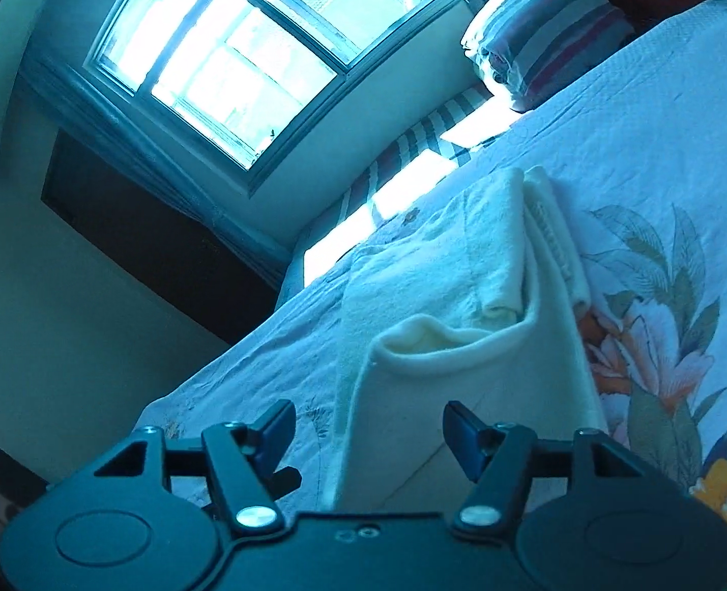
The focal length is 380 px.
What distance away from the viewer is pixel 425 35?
1464mm

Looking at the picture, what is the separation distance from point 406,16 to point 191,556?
6.615 ft

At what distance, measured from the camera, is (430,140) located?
1.488 m

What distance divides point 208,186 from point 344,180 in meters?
0.803

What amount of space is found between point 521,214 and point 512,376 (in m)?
0.136

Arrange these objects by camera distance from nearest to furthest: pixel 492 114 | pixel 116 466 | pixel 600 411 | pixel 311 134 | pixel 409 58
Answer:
pixel 116 466, pixel 600 411, pixel 492 114, pixel 409 58, pixel 311 134

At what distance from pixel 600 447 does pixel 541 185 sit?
9.95 inches

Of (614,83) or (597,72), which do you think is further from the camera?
(597,72)

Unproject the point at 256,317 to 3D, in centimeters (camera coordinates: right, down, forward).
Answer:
(-76.1, 15.3, 261.6)

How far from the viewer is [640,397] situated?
0.459 ft

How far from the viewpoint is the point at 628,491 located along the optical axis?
53mm

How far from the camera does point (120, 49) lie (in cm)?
156.9

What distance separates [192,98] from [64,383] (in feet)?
6.328

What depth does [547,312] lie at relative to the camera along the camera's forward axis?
191mm

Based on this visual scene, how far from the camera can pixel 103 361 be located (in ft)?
6.928

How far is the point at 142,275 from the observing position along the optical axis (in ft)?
8.192

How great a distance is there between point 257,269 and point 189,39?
145.2 centimetres

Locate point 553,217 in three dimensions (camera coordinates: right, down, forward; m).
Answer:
(0.138, -0.059, 0.249)

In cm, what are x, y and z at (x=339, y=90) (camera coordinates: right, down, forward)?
(-12.5, -102.6, 170.2)

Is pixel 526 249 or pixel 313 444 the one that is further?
pixel 313 444

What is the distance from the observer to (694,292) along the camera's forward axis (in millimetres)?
141

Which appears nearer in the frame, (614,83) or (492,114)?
(614,83)

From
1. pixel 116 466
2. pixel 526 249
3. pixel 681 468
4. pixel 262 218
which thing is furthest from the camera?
pixel 262 218
